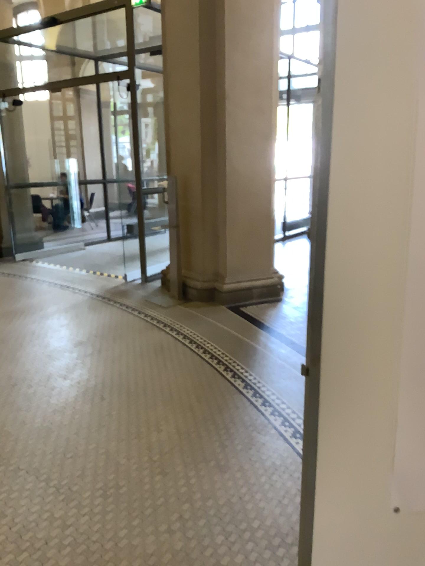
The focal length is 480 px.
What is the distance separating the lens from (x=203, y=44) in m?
4.62

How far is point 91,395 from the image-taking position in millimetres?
3131

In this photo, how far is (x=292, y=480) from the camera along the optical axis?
7.52 ft

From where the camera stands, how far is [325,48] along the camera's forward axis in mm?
903

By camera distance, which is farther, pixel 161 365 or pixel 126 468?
pixel 161 365

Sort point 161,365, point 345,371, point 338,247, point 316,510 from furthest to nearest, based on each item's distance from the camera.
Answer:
1. point 161,365
2. point 316,510
3. point 345,371
4. point 338,247

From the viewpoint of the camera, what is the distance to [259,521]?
2037mm

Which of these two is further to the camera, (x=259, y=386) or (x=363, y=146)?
(x=259, y=386)

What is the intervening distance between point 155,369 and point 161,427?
810 mm

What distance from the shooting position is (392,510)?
1207 millimetres

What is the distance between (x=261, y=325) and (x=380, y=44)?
3.63 meters

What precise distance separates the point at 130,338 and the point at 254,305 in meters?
1.42

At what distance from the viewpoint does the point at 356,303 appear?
3.44ft

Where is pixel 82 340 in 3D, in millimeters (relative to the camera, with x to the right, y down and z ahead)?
(-1131, 509, 4102)

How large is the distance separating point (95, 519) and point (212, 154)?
3644 mm

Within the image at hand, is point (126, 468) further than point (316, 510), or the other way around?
point (126, 468)

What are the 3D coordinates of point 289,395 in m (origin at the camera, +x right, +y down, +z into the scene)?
(0.50, 0.75, 3.13)

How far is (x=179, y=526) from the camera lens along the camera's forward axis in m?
2.02

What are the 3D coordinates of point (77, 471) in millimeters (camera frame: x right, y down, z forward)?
(-680, 950, 2387)

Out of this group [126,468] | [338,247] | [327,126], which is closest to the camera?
[327,126]

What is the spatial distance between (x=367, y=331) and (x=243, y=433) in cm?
180

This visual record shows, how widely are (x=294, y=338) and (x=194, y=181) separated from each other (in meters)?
1.98

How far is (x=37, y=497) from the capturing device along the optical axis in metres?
2.21
